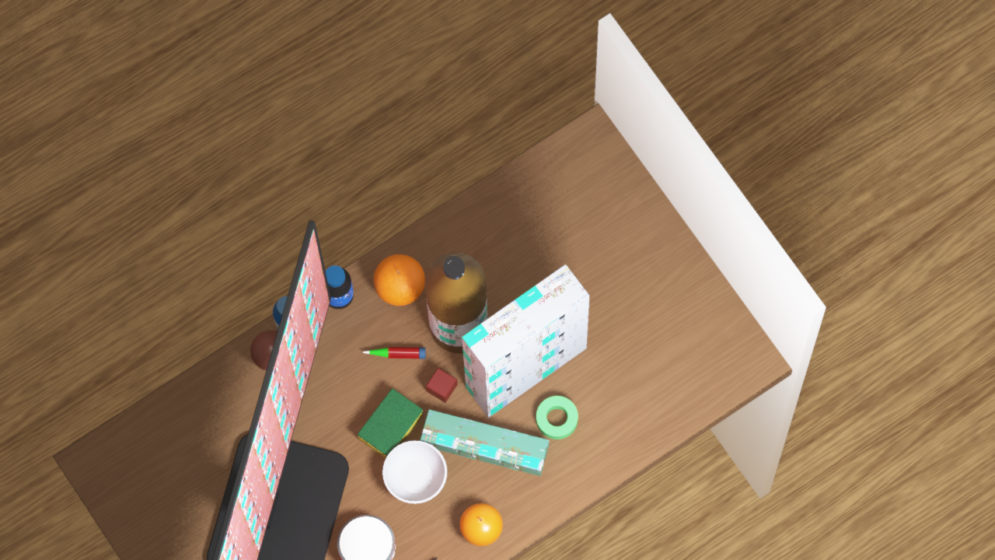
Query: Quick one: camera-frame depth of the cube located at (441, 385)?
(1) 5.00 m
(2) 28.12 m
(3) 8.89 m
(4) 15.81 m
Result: (1)
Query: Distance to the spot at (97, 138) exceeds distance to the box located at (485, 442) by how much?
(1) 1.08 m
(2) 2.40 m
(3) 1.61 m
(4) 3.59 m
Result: (1)
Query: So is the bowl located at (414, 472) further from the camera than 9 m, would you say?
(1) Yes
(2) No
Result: (2)
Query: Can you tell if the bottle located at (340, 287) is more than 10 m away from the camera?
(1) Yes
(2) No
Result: (2)
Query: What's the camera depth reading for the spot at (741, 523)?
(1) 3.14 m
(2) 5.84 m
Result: (2)
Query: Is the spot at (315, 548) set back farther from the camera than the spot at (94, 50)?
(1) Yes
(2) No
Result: (2)
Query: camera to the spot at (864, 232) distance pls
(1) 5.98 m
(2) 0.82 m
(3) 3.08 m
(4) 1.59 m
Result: (1)
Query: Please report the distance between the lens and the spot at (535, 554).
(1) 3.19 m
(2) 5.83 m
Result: (2)
